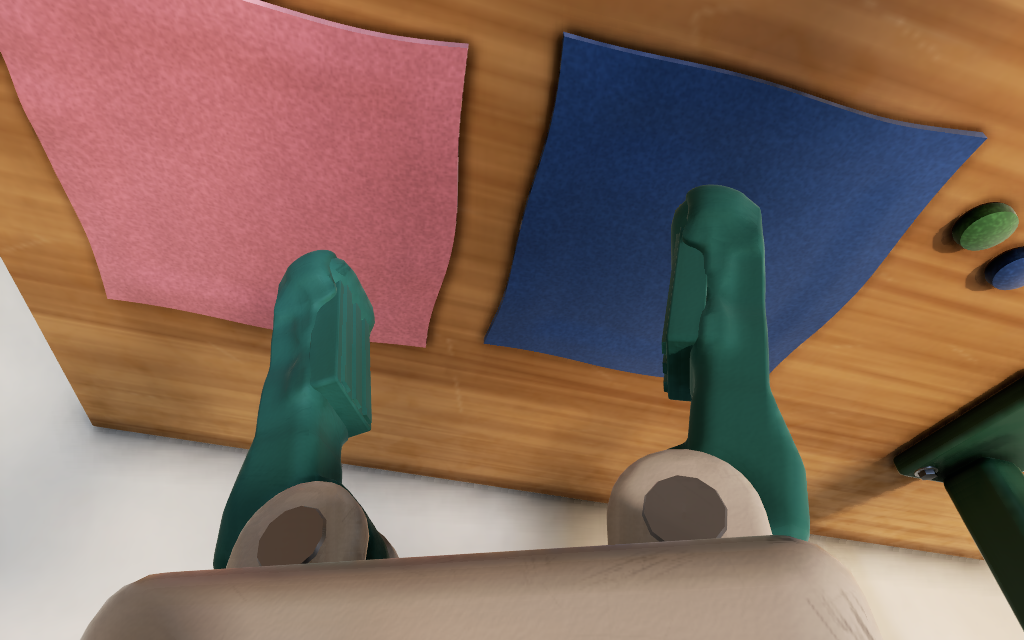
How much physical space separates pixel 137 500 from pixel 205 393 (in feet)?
0.397

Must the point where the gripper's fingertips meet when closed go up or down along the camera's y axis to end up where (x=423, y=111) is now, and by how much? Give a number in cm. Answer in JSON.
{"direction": "up", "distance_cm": 9.1}

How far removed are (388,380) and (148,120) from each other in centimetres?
24.1

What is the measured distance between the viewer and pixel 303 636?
47 mm

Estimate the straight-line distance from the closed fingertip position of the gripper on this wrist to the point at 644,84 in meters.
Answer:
0.180

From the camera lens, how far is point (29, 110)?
27.5 cm

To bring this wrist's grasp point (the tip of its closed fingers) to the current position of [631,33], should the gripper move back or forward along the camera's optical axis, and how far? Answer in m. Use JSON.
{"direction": "forward", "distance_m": 0.126}

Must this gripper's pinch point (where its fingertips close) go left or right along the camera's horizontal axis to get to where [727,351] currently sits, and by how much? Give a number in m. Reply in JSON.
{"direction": "right", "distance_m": 0.032}

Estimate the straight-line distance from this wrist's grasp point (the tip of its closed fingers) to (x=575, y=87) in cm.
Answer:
17.2

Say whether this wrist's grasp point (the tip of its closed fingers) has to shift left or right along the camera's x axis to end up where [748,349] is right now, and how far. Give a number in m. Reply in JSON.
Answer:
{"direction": "right", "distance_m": 0.035}

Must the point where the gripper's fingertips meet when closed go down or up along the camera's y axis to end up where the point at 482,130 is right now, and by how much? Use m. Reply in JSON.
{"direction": "up", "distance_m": 0.086}

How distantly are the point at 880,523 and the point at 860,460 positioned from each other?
16.5 centimetres

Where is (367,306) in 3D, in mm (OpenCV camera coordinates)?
(-33, -3, 125)

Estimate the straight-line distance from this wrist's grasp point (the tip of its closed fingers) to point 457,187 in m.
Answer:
0.196

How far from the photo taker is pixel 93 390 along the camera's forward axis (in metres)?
0.469

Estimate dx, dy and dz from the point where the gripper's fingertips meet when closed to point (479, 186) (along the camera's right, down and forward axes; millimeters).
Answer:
(-18, -62, 187)

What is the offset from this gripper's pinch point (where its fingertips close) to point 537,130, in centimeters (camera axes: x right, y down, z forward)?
(1.3, -8.5, 16.1)

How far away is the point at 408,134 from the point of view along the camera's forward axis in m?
0.282

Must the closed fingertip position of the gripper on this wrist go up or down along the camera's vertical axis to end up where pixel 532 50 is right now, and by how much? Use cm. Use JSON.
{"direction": "up", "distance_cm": 11.3}

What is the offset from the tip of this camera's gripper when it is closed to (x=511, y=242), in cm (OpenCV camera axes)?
(0.0, -3.5, 21.6)
